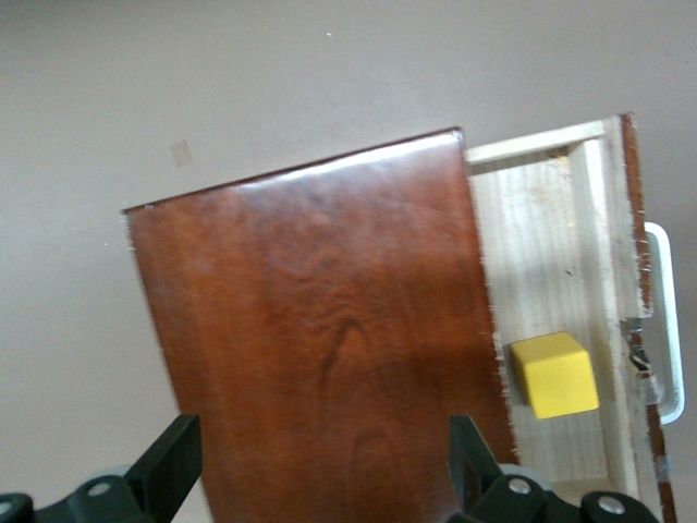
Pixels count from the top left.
How much farther off is the spot at (516, 293) than the block at (554, 374)? Tell me briefly.
Answer:
Approximately 0.062 m.
What is the distance between the block at (554, 374) and the drawer at (543, 240), measured point to point? Tell me briefly.
Answer:
0.119 m
Give me the range from the camera to the spot at (186, 180). Tell me briefly.
Answer:
That's 0.526 m.
Under 0.2 m from the camera, the drawer at (543, 240)? Answer yes or no.
Answer:
no
i need the depth for the spot at (644, 65)
Tell me briefly.
Answer:
Its depth is about 0.421 m.
Depth reading at the spot at (426, 422)? Tell me briefly.
Answer:
Approximately 0.308 m.
How far does the spot at (647, 182) lie from the point of view of this shot? Tell me briefly.
Answer:
Its depth is about 0.439 m.
